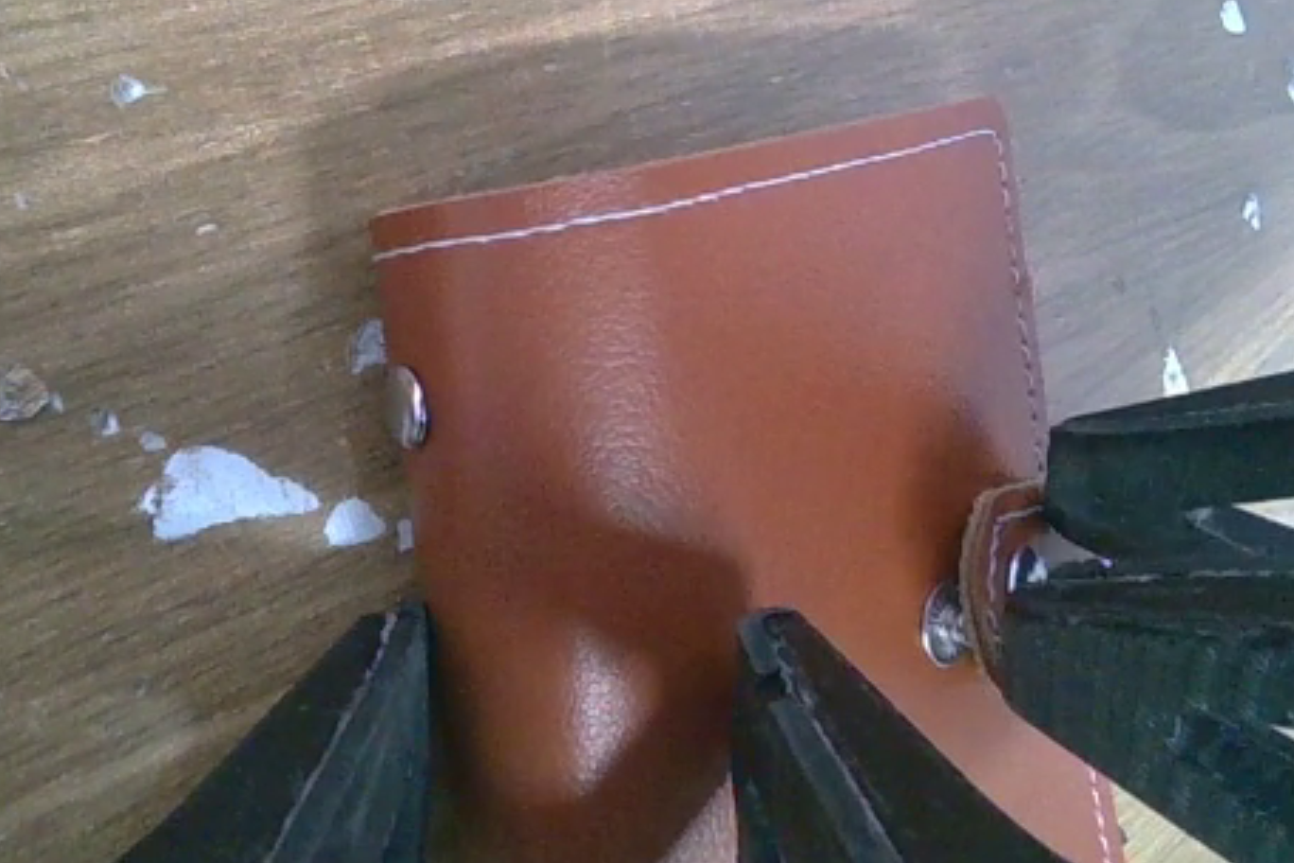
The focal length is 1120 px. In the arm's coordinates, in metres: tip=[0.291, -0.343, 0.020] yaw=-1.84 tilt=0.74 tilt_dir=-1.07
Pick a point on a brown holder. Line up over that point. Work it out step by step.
Brown holder: pixel (733, 378)
Going straight down, the gripper lands at: (577, 683)
Error right in the picture ≈ 0.012 m
Error up in the picture ≈ 0.026 m
Picture right, in the arm's axes = (cos(yaw), sin(yaw)) = (cos(-1.84), sin(-1.84)) = (-0.266, -0.964)
Picture up, in the arm's axes = (-sin(yaw), cos(yaw)) = (0.964, -0.266)
Move = error right × picture right + error up × picture up = 0.012 × (-0.266, -0.964) + 0.026 × (0.964, -0.266) = (0.022, -0.018) m
New position = tip + move = (0.291, -0.343) + (0.022, -0.018) = (0.313, -0.361) m
Length of the move = √(0.022² + (-0.018)²) = 0.028 m
Lined up already (within 0.02 m)? 0.028 ≥ 0.02, so no
